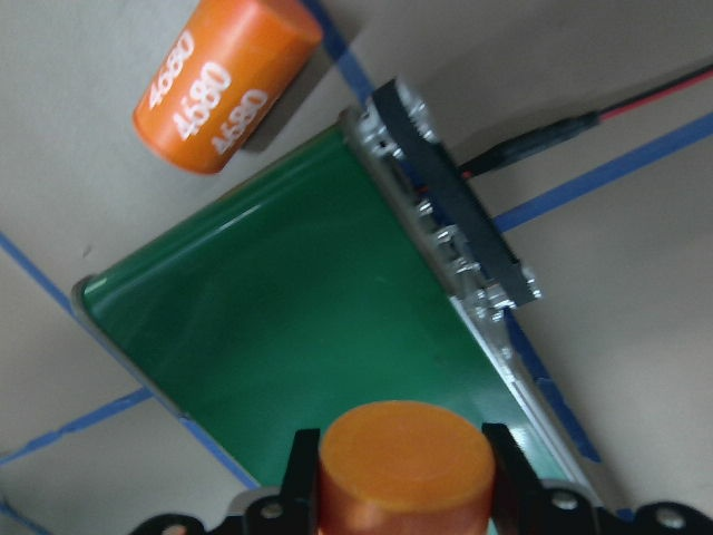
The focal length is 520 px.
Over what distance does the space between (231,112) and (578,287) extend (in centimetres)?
19.8

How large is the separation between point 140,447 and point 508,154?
13.47 inches

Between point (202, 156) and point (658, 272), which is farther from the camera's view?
point (658, 272)

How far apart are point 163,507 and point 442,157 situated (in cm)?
39.5

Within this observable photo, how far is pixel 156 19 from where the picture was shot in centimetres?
24.0

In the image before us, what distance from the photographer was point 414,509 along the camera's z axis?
111 mm

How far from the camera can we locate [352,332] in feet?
0.735

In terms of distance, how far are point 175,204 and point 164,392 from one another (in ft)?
0.335

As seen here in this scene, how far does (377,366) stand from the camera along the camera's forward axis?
0.760 ft

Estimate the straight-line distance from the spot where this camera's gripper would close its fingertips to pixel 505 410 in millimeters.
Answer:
92

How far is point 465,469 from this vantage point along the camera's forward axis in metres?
0.125

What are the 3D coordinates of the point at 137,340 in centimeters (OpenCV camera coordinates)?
(-10.4, 3.3, 24.2)

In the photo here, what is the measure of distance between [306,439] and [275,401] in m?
0.118

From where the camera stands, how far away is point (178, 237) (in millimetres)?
216

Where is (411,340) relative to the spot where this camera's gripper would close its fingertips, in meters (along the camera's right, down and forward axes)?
(0.010, -0.027, 0.062)

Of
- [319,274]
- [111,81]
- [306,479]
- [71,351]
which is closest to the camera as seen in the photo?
[306,479]

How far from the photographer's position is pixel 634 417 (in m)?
0.319

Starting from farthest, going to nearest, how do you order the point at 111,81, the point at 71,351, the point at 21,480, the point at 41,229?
the point at 21,480, the point at 71,351, the point at 41,229, the point at 111,81

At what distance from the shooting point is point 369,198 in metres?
0.193

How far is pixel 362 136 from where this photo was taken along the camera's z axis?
18.4 centimetres

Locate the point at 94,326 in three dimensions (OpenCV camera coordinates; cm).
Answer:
(-12.3, 2.6, 24.0)

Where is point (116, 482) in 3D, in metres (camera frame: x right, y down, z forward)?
(-0.200, 0.175, 0.425)

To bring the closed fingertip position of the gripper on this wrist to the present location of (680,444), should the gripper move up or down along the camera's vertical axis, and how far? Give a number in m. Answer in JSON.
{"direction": "down", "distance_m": 0.053}

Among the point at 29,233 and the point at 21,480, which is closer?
the point at 29,233

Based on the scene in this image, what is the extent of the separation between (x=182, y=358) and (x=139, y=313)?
29 millimetres

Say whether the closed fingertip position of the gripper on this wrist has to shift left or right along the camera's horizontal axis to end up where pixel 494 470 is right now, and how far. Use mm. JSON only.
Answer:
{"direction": "right", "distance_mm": 20}
